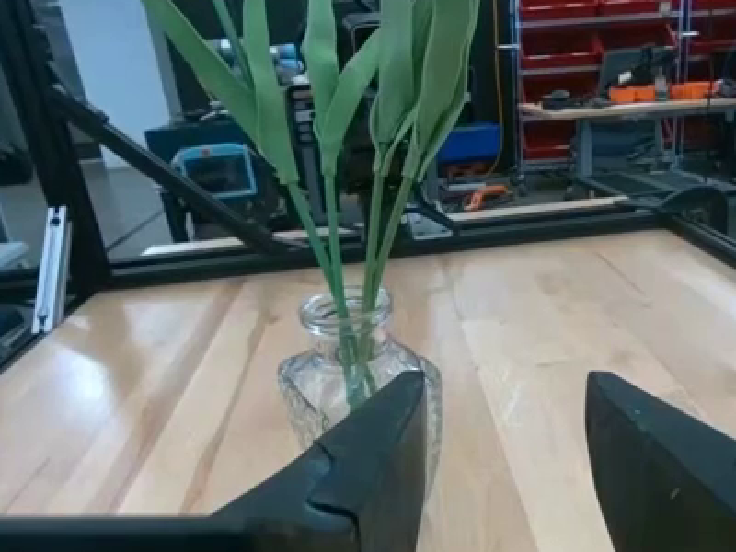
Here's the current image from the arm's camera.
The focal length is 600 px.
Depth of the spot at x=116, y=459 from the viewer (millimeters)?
422
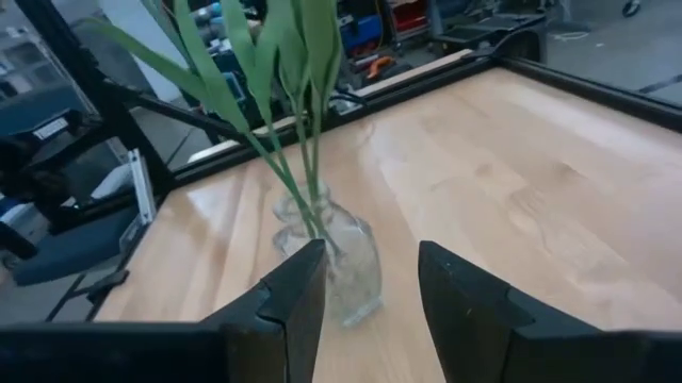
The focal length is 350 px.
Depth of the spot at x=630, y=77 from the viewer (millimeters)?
2079
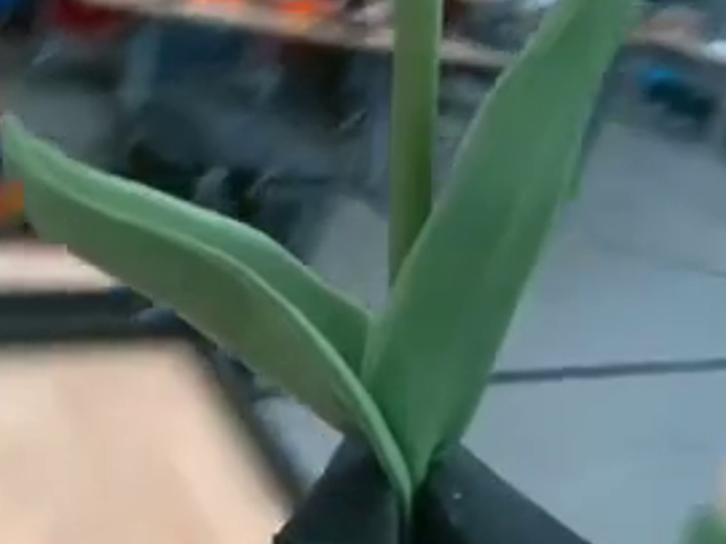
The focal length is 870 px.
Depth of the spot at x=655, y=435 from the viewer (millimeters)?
2677
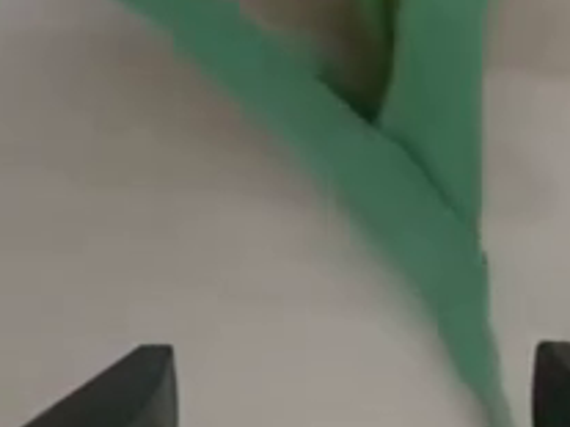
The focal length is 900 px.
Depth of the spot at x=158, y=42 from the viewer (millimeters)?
143
